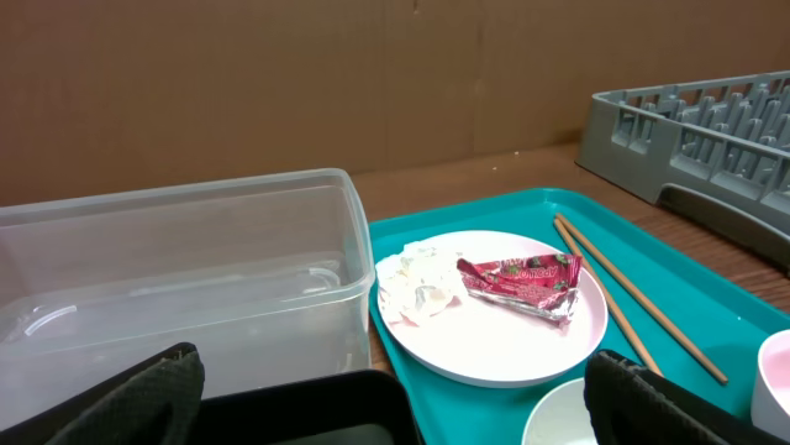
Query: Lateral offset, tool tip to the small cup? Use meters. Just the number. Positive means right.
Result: 0.214
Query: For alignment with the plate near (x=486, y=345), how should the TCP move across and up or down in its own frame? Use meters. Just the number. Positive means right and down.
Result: [0.070, 0.147]
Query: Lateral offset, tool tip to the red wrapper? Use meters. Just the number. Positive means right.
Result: 0.110
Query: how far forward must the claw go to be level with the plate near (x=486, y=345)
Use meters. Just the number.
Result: 0.165
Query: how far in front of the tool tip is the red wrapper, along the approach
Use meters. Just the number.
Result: 0.201
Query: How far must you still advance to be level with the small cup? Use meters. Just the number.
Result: 0.093
